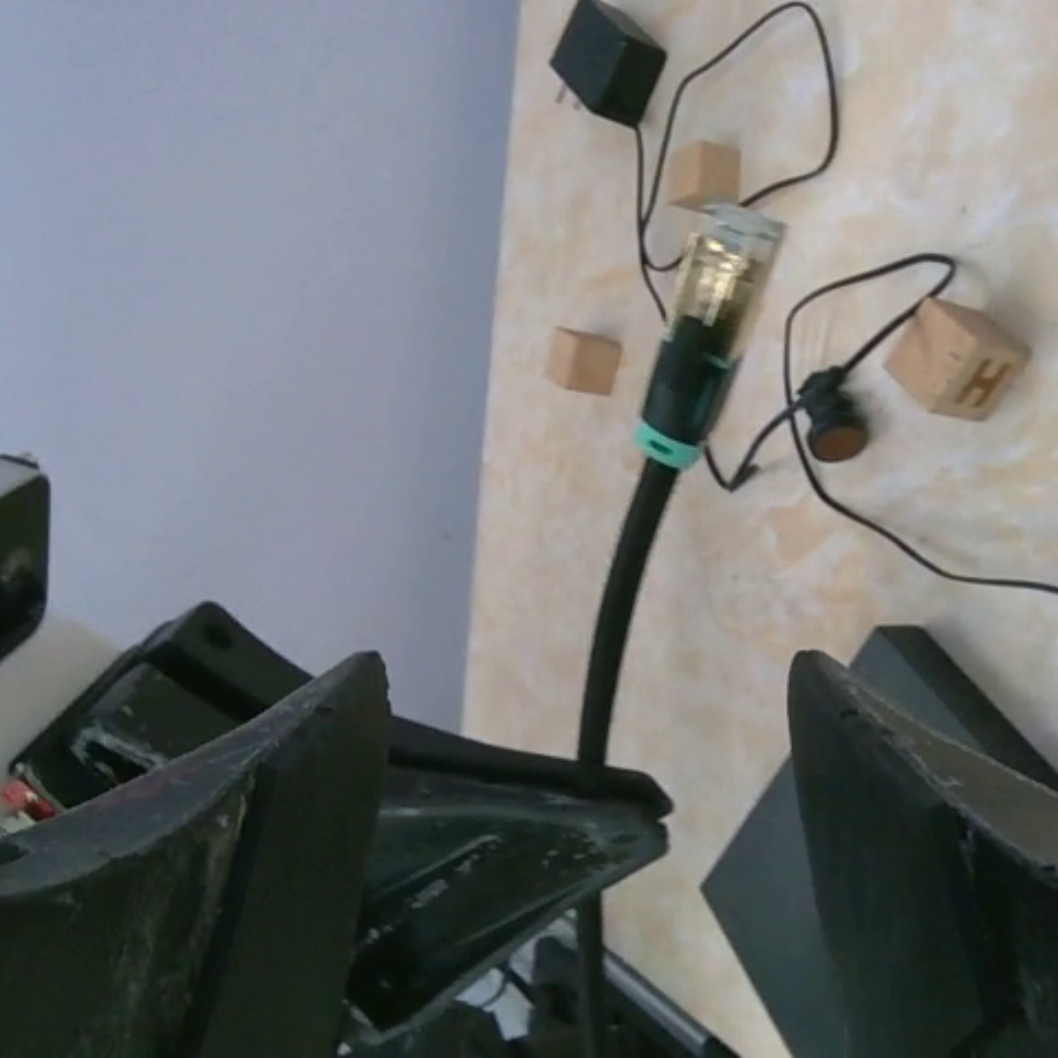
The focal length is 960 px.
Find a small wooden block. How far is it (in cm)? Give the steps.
Position in the image: (955, 362)
Edge pixels: (905, 328), (1003, 393)
Span in the image = √((1003 - 905)² + (393 - 328)²) = 118 px
True span ≈ 4.0 cm
Distance from the camera = focal length × true span / span in the image = 960 × 4.0 / 118 = 32.5 cm
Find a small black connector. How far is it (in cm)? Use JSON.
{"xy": [605, 60], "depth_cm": 51.9}
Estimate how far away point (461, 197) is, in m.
0.729
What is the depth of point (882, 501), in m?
0.379
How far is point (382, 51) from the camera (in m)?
0.686
